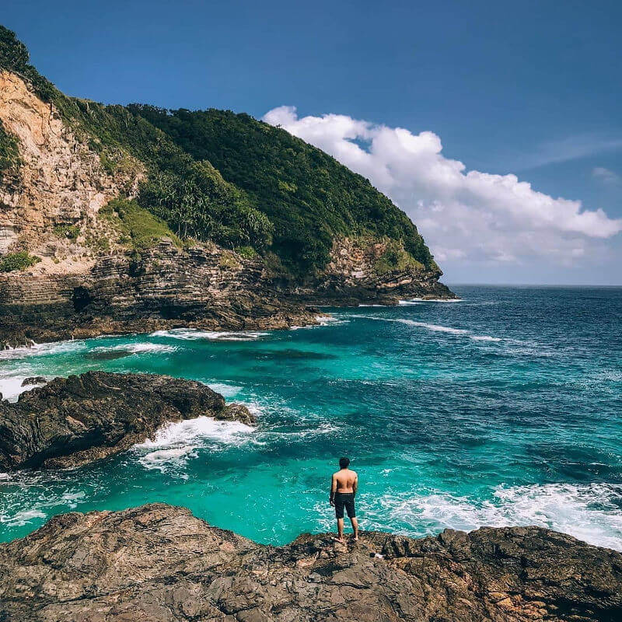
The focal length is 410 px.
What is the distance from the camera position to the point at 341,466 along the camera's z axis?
1018 centimetres

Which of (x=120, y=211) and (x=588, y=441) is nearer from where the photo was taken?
(x=588, y=441)

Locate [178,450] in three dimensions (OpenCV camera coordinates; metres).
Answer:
(-6.81, 7.17, 21.28)

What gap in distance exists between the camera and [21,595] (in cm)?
855

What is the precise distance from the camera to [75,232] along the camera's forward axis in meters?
57.2

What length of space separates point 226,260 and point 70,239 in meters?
23.1

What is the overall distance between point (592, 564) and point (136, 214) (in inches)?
2799

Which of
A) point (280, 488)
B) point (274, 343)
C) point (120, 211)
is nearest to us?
point (280, 488)

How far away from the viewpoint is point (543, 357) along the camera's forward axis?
46.0 m

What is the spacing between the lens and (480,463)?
20.3 metres

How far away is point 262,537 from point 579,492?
1326cm

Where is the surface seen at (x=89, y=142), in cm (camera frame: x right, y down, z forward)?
(-3535, -2681, 6600)

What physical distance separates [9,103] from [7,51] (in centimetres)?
1037

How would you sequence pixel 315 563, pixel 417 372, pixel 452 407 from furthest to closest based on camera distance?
pixel 417 372, pixel 452 407, pixel 315 563

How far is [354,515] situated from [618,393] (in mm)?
31044

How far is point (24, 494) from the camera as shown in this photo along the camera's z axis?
1686 cm

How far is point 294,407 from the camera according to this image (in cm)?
2855

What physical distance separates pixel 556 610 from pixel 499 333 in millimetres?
62289

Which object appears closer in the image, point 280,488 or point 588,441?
point 280,488

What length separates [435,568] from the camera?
30.5ft

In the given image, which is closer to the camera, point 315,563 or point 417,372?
point 315,563

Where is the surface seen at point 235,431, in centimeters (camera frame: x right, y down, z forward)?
(-431, 695, 2383)

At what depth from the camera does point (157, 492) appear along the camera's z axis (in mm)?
17250
